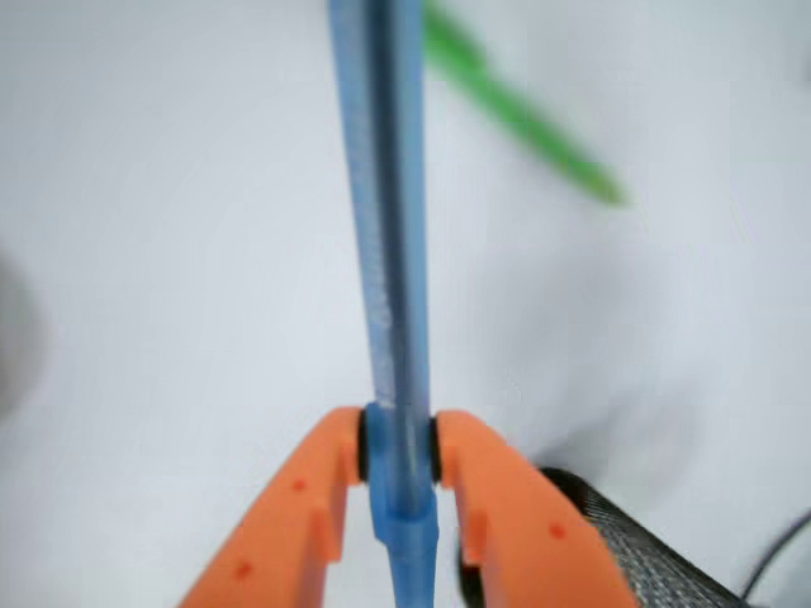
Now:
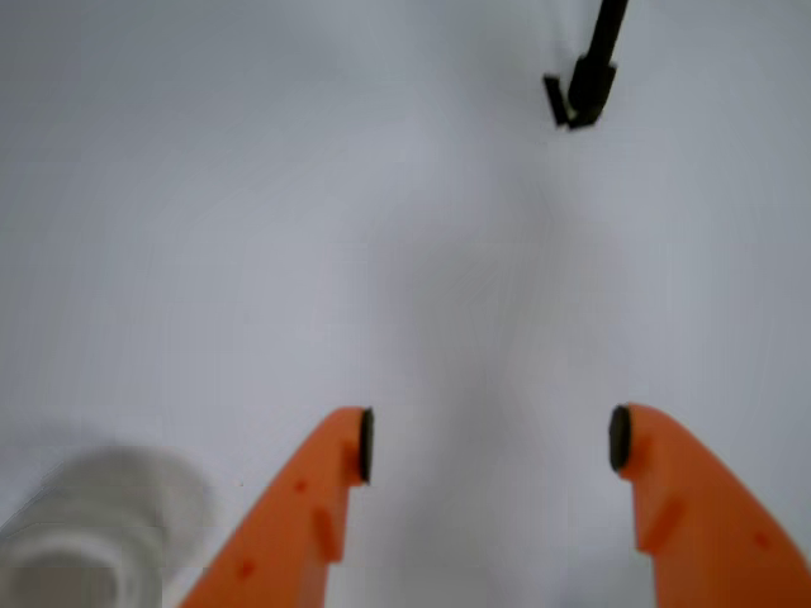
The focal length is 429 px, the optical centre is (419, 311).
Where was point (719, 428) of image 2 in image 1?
[682, 358]
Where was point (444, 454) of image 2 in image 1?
[544, 275]
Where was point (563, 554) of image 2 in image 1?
[576, 382]
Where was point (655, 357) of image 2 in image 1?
[669, 289]
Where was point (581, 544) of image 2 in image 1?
[587, 382]
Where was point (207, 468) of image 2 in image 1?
[432, 200]
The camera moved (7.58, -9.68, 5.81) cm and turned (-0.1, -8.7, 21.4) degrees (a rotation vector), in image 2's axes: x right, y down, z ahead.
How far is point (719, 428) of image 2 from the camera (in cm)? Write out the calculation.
Match in image 1: (682, 358)
Lens distortion: small
Corrected for the turn = (682, 358) rotated by (0.1, 8.7, -21.4) degrees = (779, 239)
Shift in y = 239 - 428 = -189 px
Pixels from centre = 239 - 311 = -72 px
Depth = (focal length * move down - pixels from centre * move ahead) / shift = (429 * (-9.68) - (-72) * 5.81) / (-189) = (-4152.72 - (-418.32)) / (-189) = -3734.4 / (-189) = 19.8 cm
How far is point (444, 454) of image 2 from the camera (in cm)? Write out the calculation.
Match in image 1: (544, 275)
Lens distortion: small
Corrected for the turn = (544, 275) rotated by (0.1, 8.7, -21.4) degrees = (593, 214)
Shift in y = 214 - 454 = -240 px
Pixels from centre = 214 - 311 = -97 px
Depth = (focal length * move down - pixels from centre * move ahead) / shift = (429 * (-9.68) - (-97) * 5.81) / (-240) = (-4152.72 - (-563.57)) / (-240) = -3589.15 / (-240) = 15.0 cm
